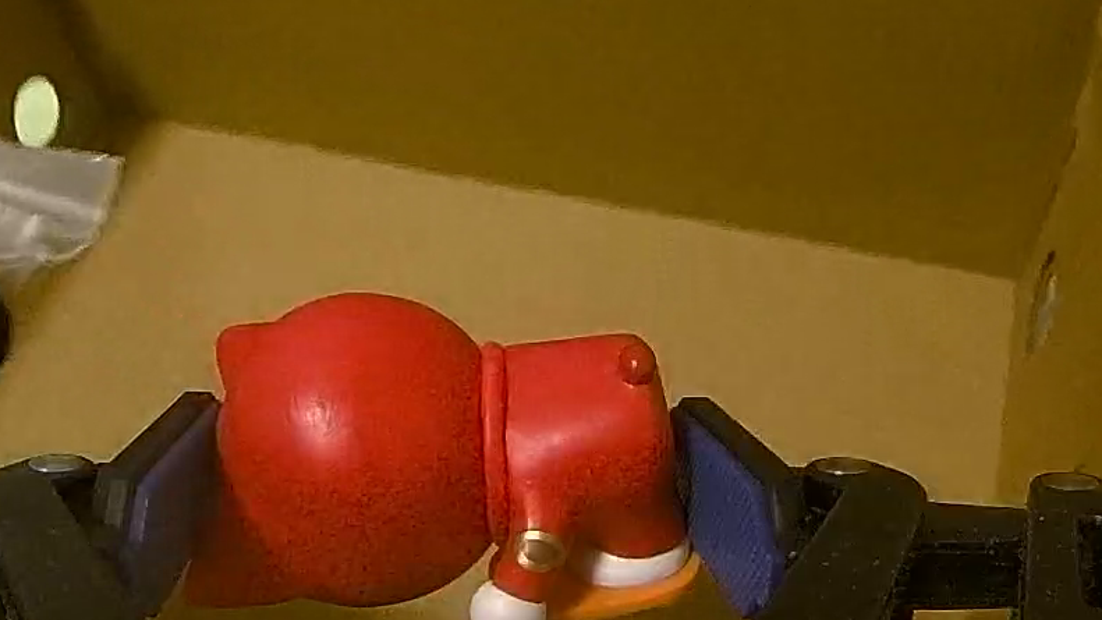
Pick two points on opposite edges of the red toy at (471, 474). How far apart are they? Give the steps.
Actual size ≈ 5.8 cm
Edges: (216, 439), (679, 503)
Apparent size = √((679 - 216)² + (503 - 439)²) = 467 px
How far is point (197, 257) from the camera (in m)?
0.342
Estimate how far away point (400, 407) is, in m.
0.120
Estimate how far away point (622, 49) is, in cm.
27.2
